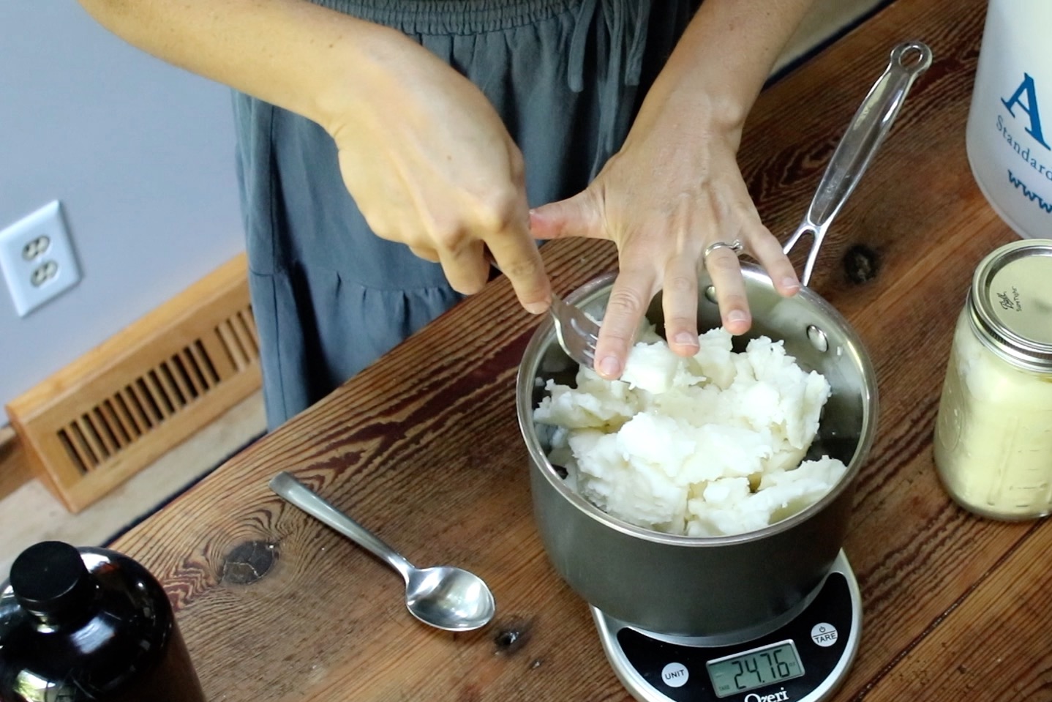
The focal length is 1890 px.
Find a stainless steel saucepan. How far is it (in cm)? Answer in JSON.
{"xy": [846, 435], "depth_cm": 112.2}
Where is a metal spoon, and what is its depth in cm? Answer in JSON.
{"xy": [421, 585], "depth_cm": 112.0}
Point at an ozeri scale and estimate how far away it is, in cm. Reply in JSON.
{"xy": [745, 665], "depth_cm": 109.1}
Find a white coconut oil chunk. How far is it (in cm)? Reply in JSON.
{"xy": [693, 436], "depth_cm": 105.9}
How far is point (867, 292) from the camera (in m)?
1.287
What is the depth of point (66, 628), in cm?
92.1
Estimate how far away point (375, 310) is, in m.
1.420
